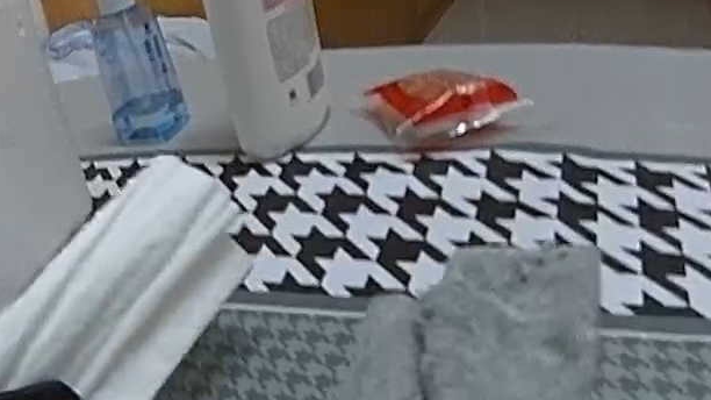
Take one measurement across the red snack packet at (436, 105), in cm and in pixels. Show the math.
True span: about 7.5 cm
Edges: (377, 119), (512, 88)
Span in the image = sqrt((512 - 377)^2 + (119 - 88)^2) = 139 px
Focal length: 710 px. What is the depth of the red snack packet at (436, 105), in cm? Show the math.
Distance = focal length * true span / span in the image = 710 * 7.5 / 139 = 38.3 cm
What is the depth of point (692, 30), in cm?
257.7
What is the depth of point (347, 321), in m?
0.267
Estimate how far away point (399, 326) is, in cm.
13.0
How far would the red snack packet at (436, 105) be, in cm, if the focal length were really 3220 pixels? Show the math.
Distance = focal length * true span / span in the image = 3220 * 7.5 / 139 = 173.7 cm
